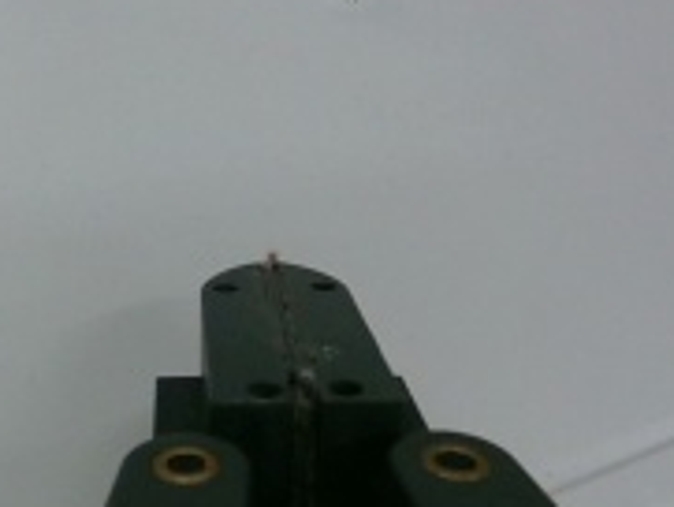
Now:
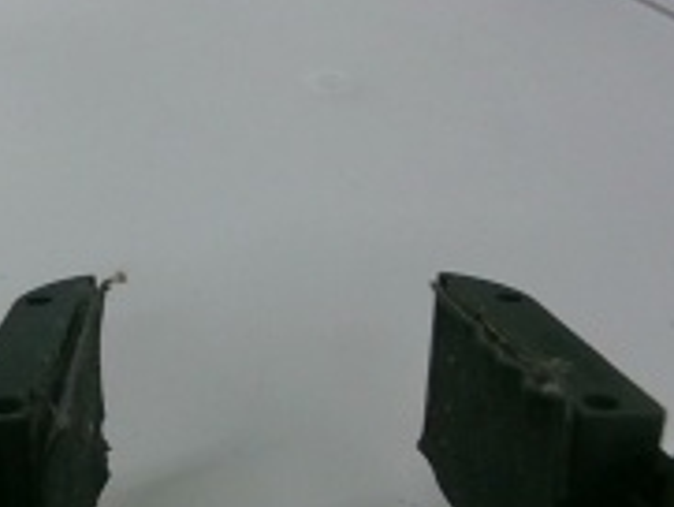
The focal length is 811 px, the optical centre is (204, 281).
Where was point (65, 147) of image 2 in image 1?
[60, 50]
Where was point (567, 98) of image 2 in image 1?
[607, 22]
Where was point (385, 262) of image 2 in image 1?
[405, 190]
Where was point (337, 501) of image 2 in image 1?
hidden
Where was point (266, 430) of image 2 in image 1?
hidden
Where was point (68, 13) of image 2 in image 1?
out of view
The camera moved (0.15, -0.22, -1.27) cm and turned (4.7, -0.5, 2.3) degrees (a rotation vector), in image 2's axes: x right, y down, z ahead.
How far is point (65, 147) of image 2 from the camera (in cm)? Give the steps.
In image 1: (60, 50)
Lens distortion: small
Without the rotation = (60, 50) rotated by (-4.7, 0.5, -2.3) degrees = (62, 126)
Shift in y = 126 - 147 = -21 px
Pixels from centre = 126 - 281 = -155 px
Depth = (focal length * move down - pixels from centre * move ahead) / shift = (811 * (-0.22) - (-155) * (-1.27)) / (-21) = (-178.42 - 196.85) / (-21) = -375.27 / (-21) = 17.9 cm
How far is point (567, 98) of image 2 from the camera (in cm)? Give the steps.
In image 1: (607, 22)
Lens distortion: small
Without the rotation = (607, 22) rotated by (-4.7, 0.5, -2.3) degrees = (597, 77)
Shift in x = 597 - 567 = 30 px
Pixels from centre = 597 - 204 = 393 px
Depth = (focal length * move right - pixels from centre * move ahead) / shift = (811 * 0.15 - 393 * (-1.27)) / 30 = (121.65 - (-499.11)) / 30 = 620.76 / 30 = 20.7 cm
